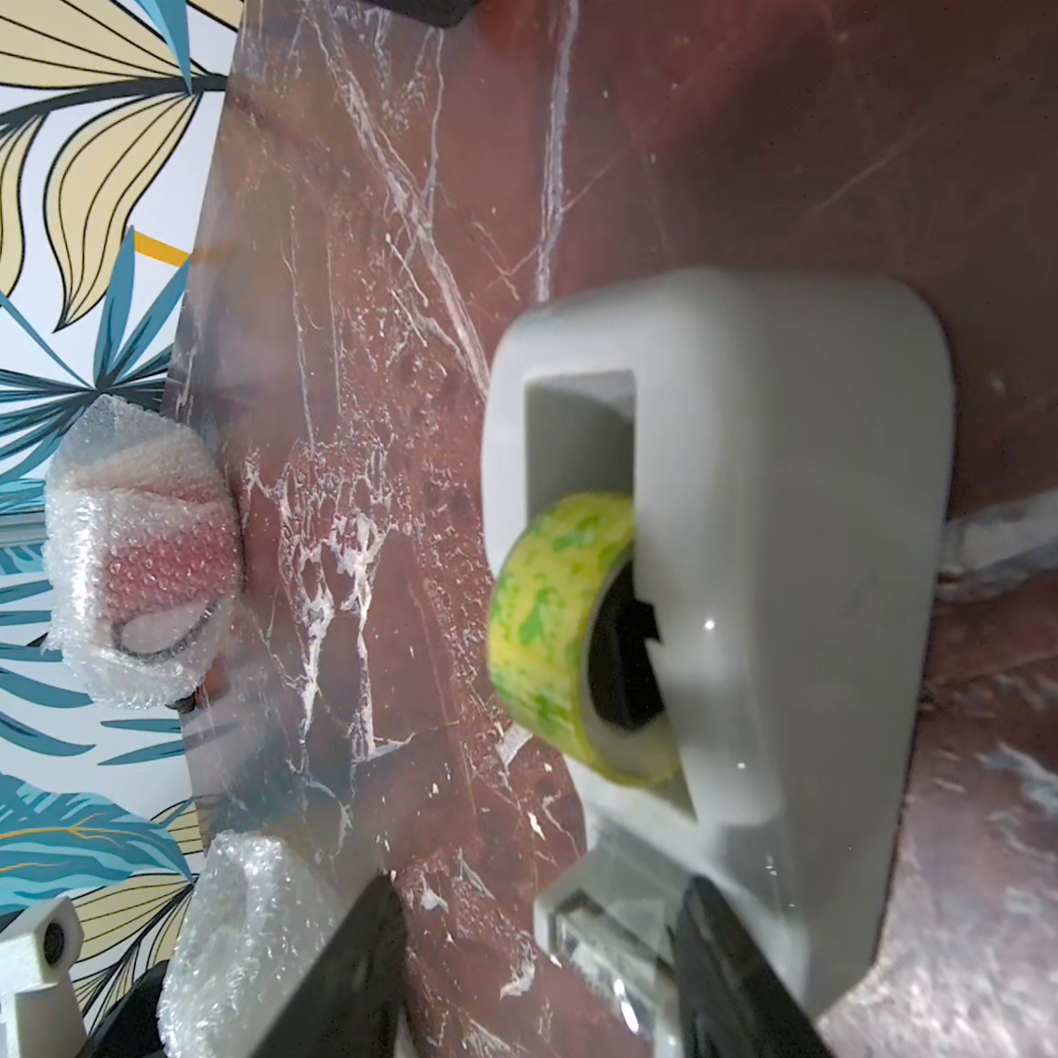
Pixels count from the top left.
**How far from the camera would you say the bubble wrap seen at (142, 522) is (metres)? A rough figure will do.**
Relative to the camera, the bubble wrap seen at (142, 522) sits at a depth of 0.37 metres.

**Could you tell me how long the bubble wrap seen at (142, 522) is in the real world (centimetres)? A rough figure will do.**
End to end, the bubble wrap seen at (142, 522) spans about 19 centimetres.

